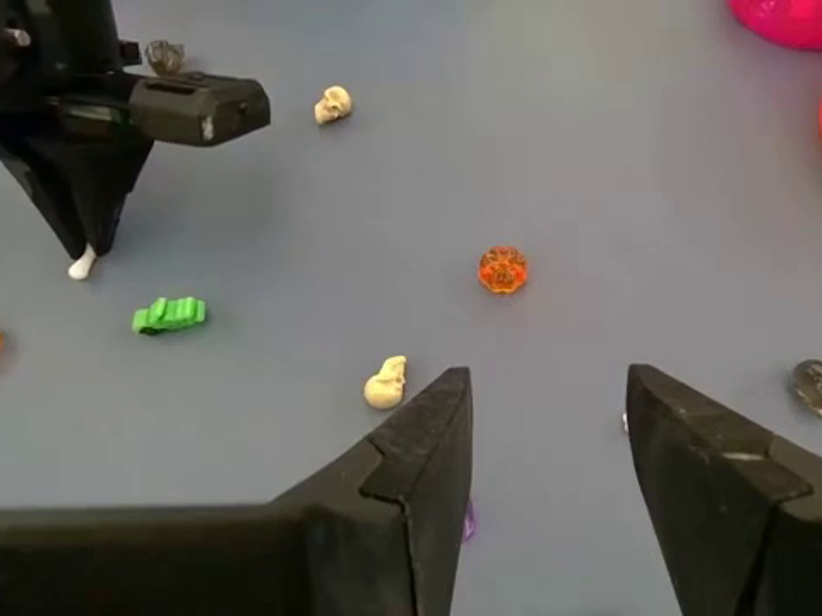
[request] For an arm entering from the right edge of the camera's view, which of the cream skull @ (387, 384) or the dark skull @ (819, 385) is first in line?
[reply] the dark skull
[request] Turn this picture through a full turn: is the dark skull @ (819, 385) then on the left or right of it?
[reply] right
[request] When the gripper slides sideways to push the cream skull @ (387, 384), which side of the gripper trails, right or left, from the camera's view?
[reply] right
